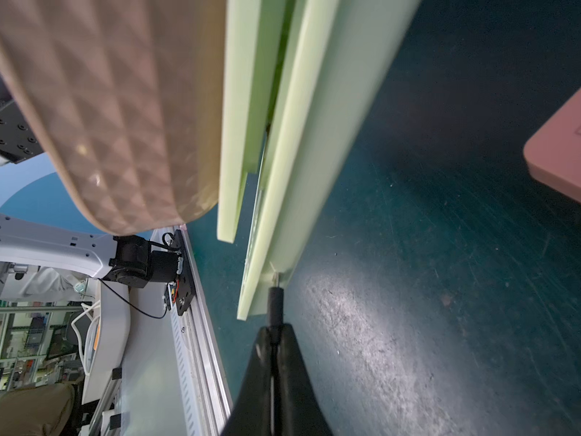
- How far are the surface at <289, 343> and the surface at <462, 277> from each other?
- About 15.7 cm.
- What is the distance between the camera and the surface at <289, 343>?
- About 8.2 cm.
- Give me the depth of the surface at <462, 277>.
- About 18.4 cm.
